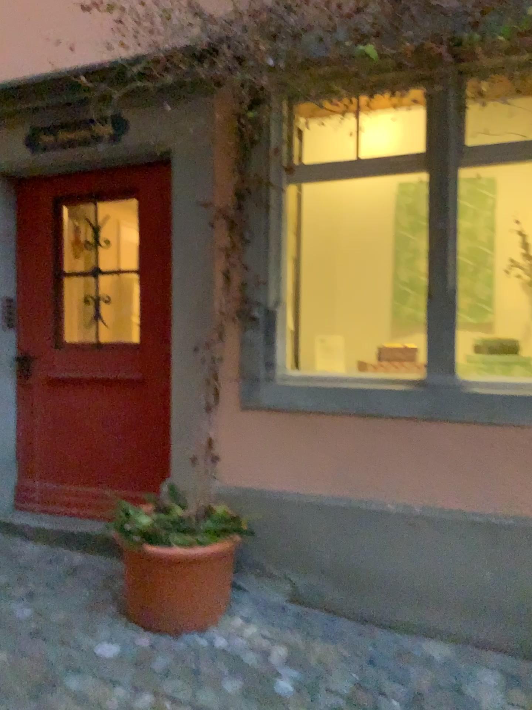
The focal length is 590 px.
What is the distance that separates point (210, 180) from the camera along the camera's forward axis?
2.75 meters

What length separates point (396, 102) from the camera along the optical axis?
129 inches

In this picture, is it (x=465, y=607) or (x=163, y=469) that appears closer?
(x=465, y=607)

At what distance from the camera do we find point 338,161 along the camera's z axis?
2.97 metres

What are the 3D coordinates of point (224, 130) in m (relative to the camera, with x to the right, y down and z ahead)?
(-0.18, -0.98, 2.68)

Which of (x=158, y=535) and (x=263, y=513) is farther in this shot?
(x=263, y=513)

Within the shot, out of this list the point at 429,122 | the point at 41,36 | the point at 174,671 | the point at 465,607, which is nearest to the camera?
the point at 174,671

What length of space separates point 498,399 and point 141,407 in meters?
1.76

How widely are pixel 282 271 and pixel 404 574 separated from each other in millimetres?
1457

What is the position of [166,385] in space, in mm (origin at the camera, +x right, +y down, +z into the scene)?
(-512, 199, 3084)

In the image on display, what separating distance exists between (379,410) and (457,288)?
64 centimetres

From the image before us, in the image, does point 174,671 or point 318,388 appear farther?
point 318,388

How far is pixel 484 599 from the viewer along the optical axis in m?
2.35

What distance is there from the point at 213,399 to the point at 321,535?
77 cm

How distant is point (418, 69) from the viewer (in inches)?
96.4

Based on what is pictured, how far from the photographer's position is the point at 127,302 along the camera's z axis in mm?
4594

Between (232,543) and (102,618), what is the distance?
0.59 metres

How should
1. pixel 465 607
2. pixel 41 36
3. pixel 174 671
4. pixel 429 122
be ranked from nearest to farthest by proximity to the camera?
pixel 174 671 < pixel 465 607 < pixel 429 122 < pixel 41 36

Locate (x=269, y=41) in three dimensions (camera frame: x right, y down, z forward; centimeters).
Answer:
(2, -129, 250)

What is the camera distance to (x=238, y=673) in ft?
6.83

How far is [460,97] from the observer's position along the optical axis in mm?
2469

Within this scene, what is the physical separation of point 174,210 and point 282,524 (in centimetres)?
158

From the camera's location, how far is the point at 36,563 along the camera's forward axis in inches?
113
